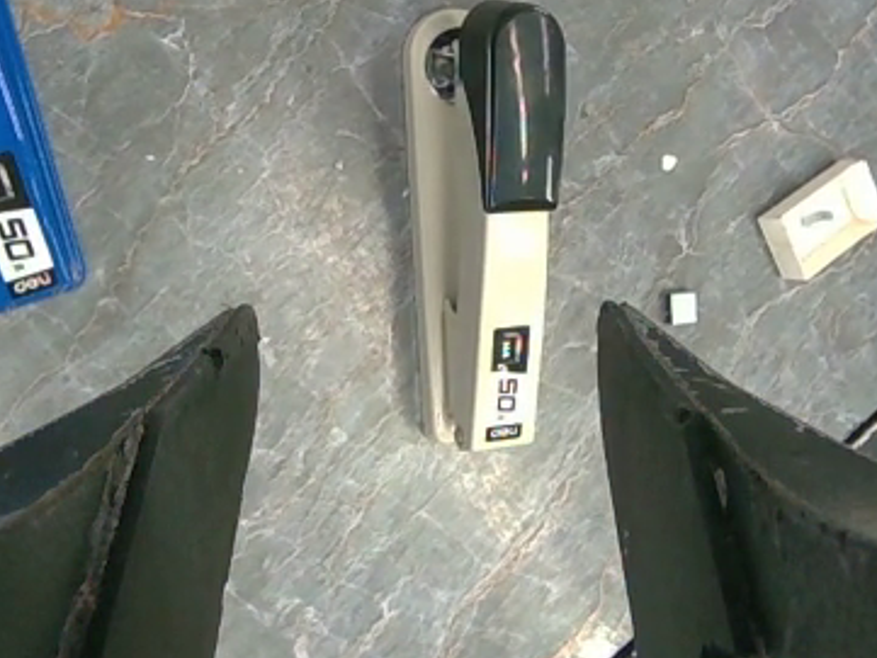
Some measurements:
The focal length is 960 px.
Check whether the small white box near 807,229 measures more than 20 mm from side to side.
Yes
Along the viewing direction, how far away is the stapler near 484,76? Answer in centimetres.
28.7 cm
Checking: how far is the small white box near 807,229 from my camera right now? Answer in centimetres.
39.1 cm
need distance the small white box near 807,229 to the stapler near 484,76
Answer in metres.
0.179 m
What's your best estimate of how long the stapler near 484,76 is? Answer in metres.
0.143 m
